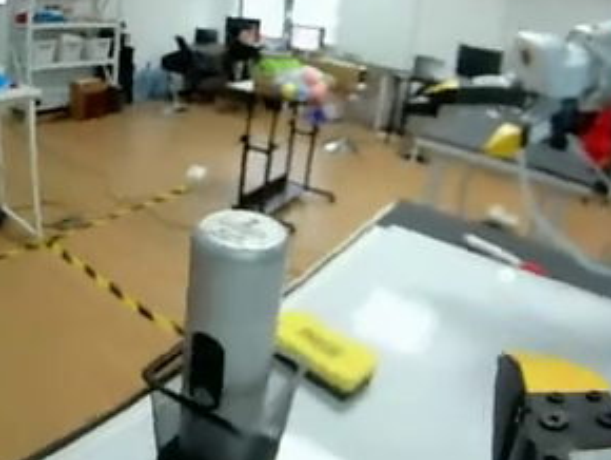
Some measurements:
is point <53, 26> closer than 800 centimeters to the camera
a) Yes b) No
a
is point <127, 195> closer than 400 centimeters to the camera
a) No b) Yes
b
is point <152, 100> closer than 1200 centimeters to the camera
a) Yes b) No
a
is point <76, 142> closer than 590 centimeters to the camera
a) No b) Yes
b
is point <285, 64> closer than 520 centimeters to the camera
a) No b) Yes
b
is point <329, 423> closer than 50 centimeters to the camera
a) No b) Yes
b
